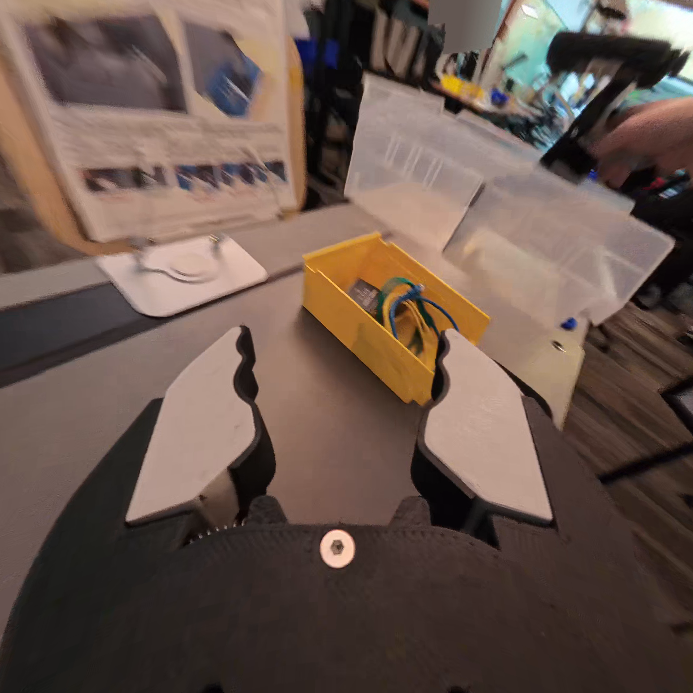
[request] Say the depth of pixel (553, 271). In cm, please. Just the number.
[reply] 39.8
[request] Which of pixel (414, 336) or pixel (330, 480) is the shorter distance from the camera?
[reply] pixel (330, 480)
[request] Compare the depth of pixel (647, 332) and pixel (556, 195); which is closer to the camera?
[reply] pixel (556, 195)
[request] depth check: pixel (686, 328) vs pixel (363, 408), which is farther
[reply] pixel (686, 328)
